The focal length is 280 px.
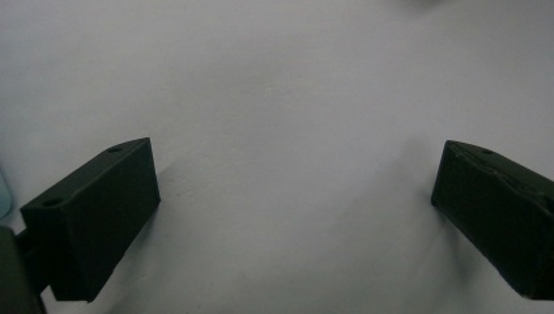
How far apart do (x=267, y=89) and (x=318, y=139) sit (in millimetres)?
30

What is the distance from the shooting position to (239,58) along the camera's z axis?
12.2cm

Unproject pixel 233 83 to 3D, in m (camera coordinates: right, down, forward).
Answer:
(-0.018, -0.030, 0.117)

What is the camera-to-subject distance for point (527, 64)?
0.126 m

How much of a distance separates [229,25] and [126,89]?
2.11 inches

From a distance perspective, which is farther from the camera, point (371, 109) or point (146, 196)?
point (371, 109)

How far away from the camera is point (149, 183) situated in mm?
81

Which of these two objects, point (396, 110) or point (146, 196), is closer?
point (146, 196)

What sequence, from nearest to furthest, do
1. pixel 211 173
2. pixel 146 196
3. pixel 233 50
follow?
pixel 146 196, pixel 211 173, pixel 233 50

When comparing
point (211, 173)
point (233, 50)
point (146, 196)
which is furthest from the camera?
point (233, 50)

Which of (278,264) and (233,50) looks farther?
(233,50)

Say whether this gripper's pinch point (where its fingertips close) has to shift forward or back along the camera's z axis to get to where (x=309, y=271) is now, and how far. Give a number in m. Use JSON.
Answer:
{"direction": "back", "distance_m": 0.020}

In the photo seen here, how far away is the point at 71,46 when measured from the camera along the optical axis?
122mm

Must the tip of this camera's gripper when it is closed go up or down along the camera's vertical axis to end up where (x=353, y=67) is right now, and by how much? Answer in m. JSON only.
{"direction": "up", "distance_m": 0.034}

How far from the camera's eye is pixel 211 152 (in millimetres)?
104

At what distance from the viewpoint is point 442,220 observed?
96 mm

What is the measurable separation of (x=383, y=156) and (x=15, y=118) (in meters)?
0.140

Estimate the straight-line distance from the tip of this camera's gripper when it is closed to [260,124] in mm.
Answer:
14

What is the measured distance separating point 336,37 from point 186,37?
2.67 inches

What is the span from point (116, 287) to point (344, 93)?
10.5 cm

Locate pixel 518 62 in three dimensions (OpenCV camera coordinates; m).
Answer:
(0.108, -0.043, 0.127)

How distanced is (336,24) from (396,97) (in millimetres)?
46

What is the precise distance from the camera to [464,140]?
0.109m

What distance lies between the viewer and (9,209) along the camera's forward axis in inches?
3.64

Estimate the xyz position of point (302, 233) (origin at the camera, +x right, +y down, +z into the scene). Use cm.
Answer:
(0.8, 2.5, 9.3)

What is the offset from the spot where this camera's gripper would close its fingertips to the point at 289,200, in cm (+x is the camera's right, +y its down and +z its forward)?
(-0.1, 2.0, -1.1)

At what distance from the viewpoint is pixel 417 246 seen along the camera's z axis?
9.2 centimetres
